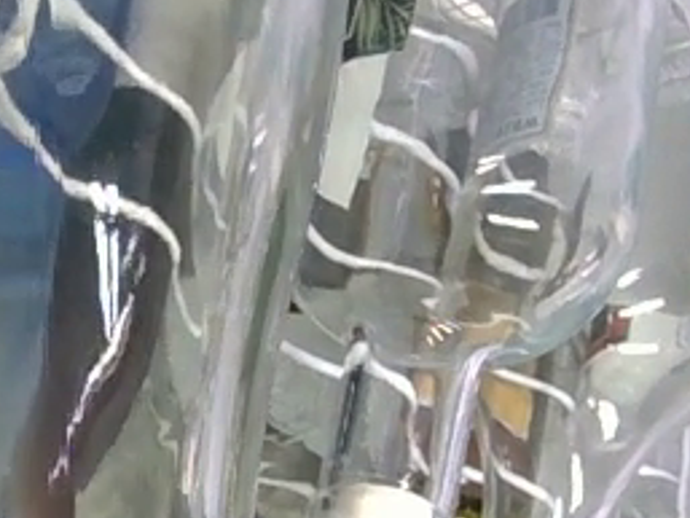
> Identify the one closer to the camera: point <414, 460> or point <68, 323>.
Point <68, 323>
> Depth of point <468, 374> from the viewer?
~28.5 centimetres
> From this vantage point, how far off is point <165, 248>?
~11.6 centimetres
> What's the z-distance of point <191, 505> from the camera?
~11.8 centimetres
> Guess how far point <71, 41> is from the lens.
~11.2 centimetres
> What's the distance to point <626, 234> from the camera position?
~31.0 centimetres
